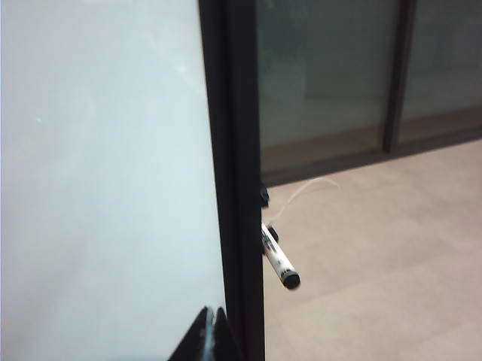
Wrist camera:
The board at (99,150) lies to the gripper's left.
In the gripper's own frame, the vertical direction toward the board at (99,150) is down.
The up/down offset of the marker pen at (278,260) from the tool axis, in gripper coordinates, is 13.7 cm down.
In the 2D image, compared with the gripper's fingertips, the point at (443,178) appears higher.
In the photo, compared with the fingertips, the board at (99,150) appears higher.
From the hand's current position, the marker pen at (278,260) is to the right.
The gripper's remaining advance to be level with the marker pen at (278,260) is 15.8 cm.
